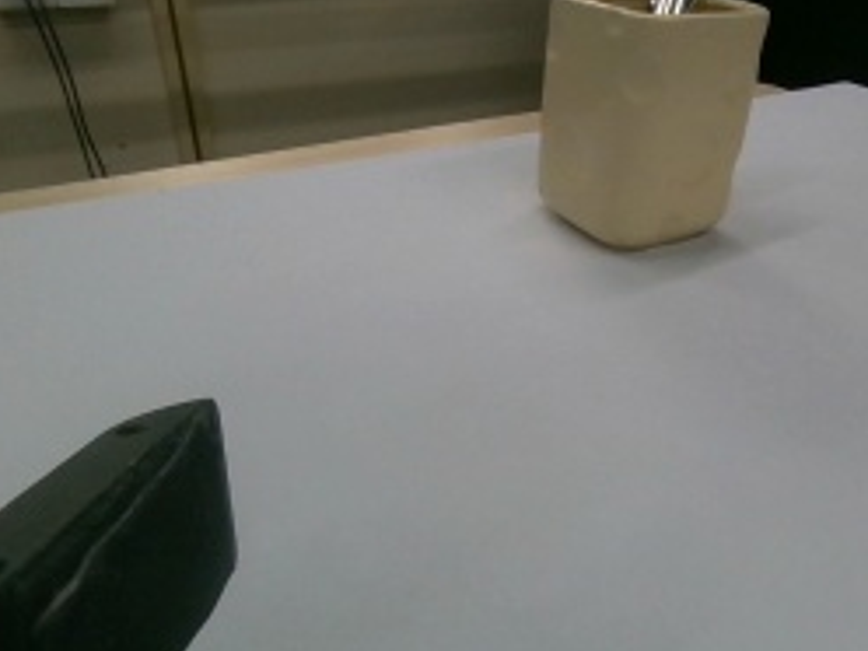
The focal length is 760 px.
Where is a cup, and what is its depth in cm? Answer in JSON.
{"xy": [649, 75], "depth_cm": 32.1}
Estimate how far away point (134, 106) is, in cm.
135.3
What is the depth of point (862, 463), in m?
0.25
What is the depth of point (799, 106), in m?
0.62
